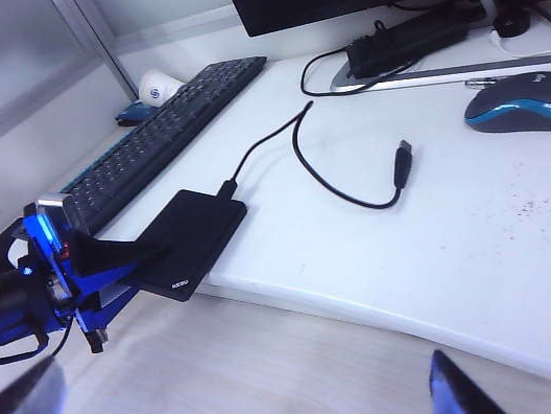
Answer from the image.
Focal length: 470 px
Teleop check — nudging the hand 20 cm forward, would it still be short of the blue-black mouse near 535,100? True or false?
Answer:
true
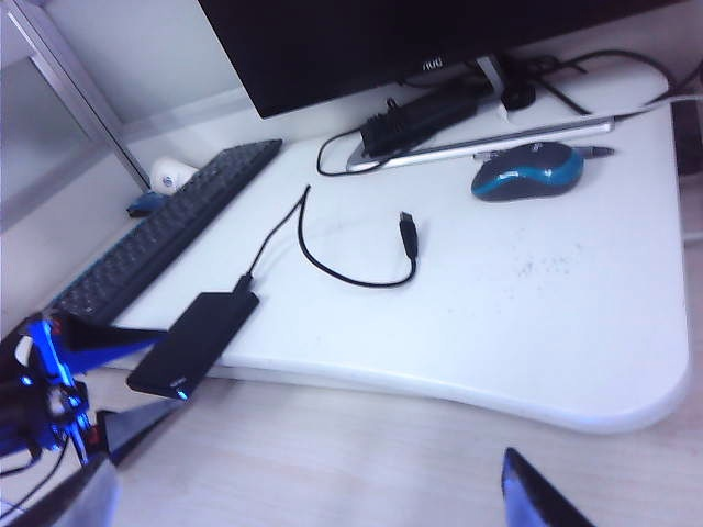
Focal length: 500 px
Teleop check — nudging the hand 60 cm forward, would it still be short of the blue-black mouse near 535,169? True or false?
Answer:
false
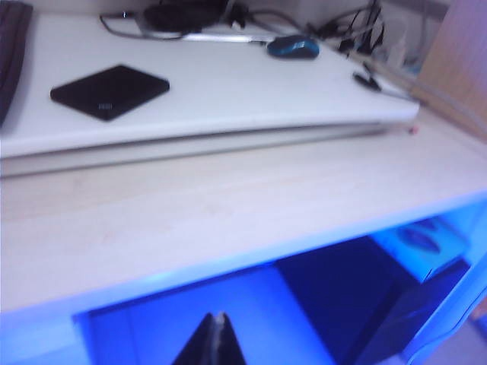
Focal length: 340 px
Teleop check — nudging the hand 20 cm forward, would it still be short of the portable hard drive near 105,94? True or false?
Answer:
true
